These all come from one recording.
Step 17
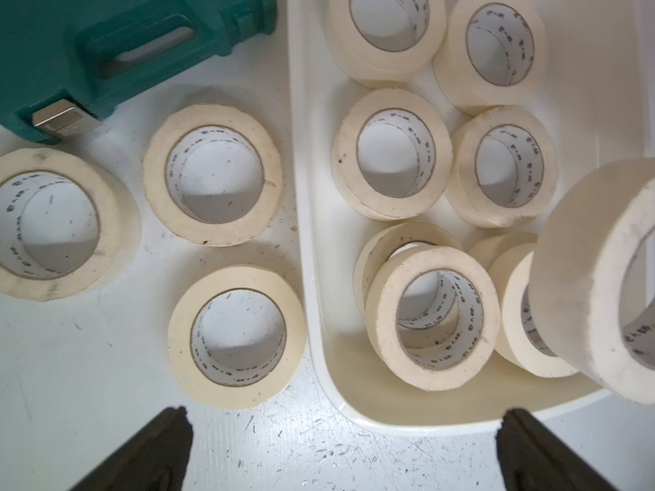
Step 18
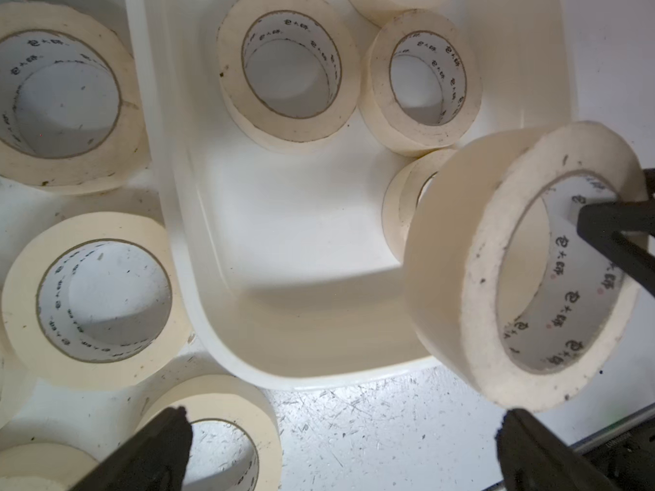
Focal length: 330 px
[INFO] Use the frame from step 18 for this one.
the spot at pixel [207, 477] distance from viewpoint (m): 0.28
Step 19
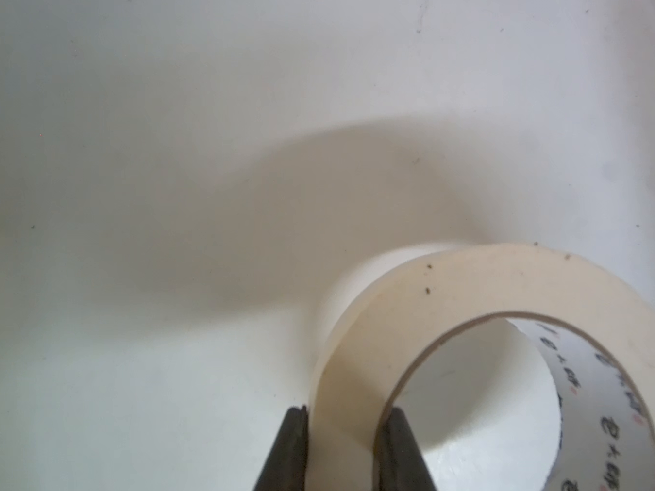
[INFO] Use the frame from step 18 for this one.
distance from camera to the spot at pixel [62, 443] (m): 0.26
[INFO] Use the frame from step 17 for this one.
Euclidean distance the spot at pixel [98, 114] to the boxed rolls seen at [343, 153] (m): 0.21
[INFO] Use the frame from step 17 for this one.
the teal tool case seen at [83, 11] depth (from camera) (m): 0.25
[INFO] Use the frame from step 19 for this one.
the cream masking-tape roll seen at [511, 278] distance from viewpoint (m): 0.09
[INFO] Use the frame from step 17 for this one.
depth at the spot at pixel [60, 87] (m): 0.25
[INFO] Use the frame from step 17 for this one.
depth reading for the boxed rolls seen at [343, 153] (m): 0.30
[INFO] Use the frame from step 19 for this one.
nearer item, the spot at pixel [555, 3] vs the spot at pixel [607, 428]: spot at pixel [607, 428]
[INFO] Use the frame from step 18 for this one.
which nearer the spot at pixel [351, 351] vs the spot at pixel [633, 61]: spot at pixel [351, 351]
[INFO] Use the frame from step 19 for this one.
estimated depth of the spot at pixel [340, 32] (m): 0.14
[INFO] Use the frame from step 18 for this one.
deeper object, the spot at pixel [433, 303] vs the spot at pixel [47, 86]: spot at pixel [47, 86]
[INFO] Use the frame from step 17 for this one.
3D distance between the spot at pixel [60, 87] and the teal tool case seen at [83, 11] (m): 0.06
